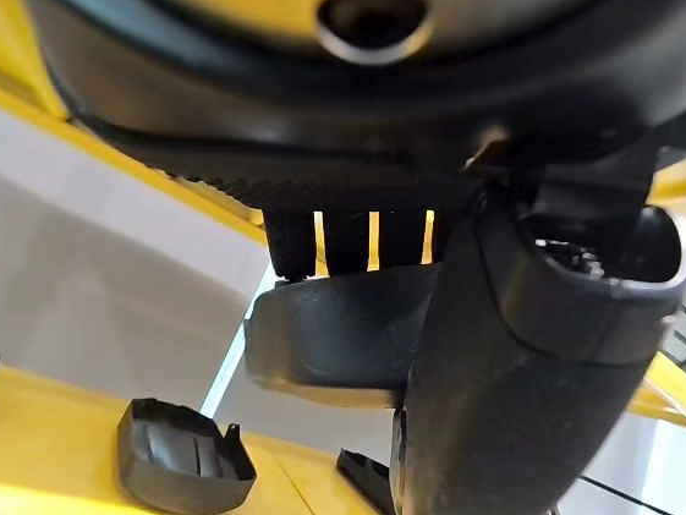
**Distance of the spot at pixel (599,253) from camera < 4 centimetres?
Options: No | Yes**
No

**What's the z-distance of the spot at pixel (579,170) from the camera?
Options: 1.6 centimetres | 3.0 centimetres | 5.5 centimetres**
5.5 centimetres

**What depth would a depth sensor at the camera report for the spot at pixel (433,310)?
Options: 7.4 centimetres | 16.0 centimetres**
7.4 centimetres

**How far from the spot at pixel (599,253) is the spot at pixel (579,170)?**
1.5 centimetres

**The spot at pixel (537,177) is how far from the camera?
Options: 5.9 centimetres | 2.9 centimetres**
5.9 centimetres

